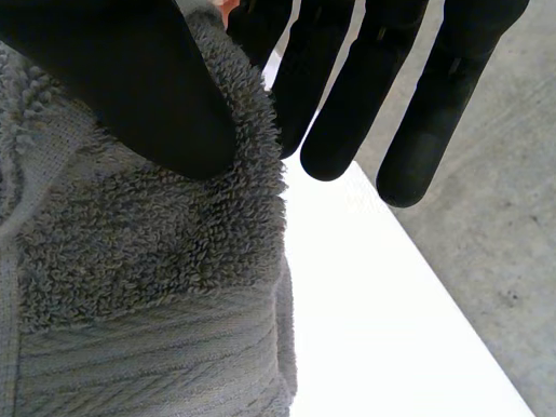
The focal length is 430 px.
* **true distance point x=503, y=207 to point x=551, y=255:** 90 millimeters
* **true distance the grey floor at x=534, y=207 to point x=510, y=179:** 53 millimeters
* **front-most of point x=485, y=307, point x=399, y=313:** point x=399, y=313
